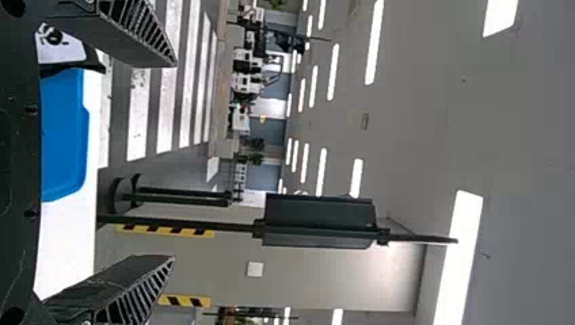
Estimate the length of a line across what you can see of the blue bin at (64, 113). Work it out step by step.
Actual size ≈ 17.1 cm
Edges: (64, 71), (66, 195)
Apparent size = sqrt((66 - 64)^2 + (195 - 71)^2) = 124 px
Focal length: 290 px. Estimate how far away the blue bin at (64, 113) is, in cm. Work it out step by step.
Depth = focal length * actual size / apparent size = 290 * 17.1 / 124 = 40.0 cm
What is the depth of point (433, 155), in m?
2.678
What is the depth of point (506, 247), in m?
1.832
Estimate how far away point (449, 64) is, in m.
2.543
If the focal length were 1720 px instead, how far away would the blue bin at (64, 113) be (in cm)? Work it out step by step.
Depth = focal length * actual size / apparent size = 1720 * 17.1 / 124 = 237.2 cm
